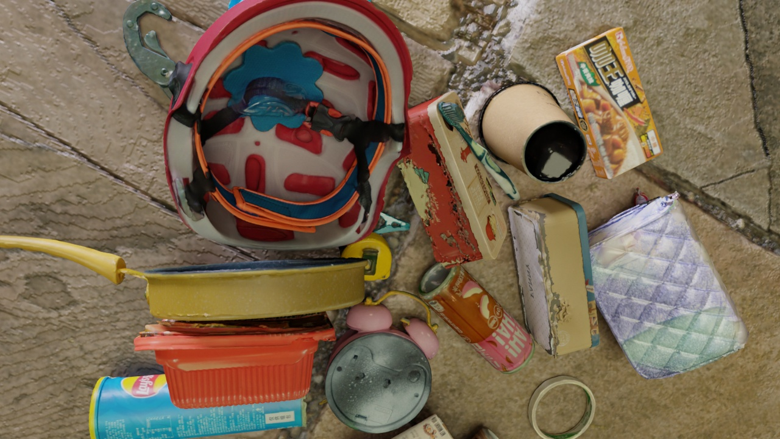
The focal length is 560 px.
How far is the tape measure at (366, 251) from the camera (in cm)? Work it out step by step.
Opposite edges: (341, 256), (392, 256)
Physical span parallel to the image plane ~ 5.6 cm
Span in pixels = 392 - 341 = 51 px
Depth = focal length * physical span / span in pixels = 560 * 5.6 / 51 = 61.5 cm
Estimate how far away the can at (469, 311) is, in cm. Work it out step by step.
Opposite edges: (428, 268), (524, 364)
Physical span parallel to the image plane ~ 15.3 cm
Span in pixels = sqrt((524 - 428)**2 + (364 - 268)**2) = 136 px
Depth = focal length * physical span / span in pixels = 560 * 15.3 / 136 = 63.0 cm
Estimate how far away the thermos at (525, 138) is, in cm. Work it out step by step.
Opposite edges: (492, 94), (573, 174)
Physical span parallel to the image plane ~ 11.7 cm
Span in pixels = sqrt((573 - 492)**2 + (174 - 94)**2) = 114 px
Depth = focal length * physical span / span in pixels = 560 * 11.7 / 114 = 57.5 cm
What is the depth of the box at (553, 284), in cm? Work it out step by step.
Opposite edges: (543, 195), (567, 354)
Physical span parallel to the image plane ~ 17.9 cm
Span in pixels = sqrt((567 - 543)**2 + (354 - 195)**2) = 161 px
Depth = focal length * physical span / span in pixels = 560 * 17.9 / 161 = 62.3 cm
